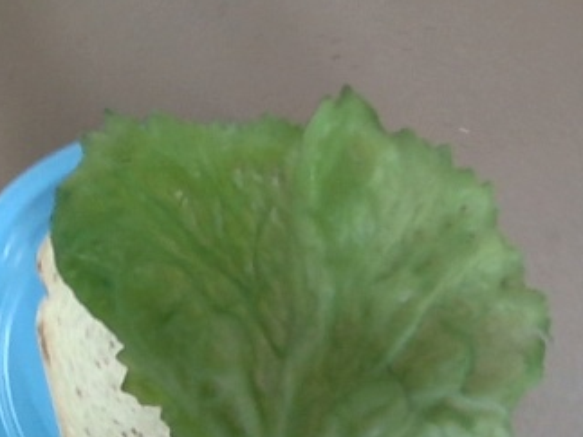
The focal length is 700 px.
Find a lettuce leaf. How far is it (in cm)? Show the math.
Pixel: (309, 288)
Edge pixels: (132, 393), (491, 192)
Size in pixels = √((491 − 132)² + (393 − 192)²) = 411 px
True size ≈ 9.3 cm
Distance from the camera = focal length × true size / size in pixels = 700 × 9.3 / 411 = 15.8 cm
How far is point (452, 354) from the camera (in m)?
0.155
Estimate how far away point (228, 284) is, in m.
0.153
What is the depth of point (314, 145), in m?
0.155
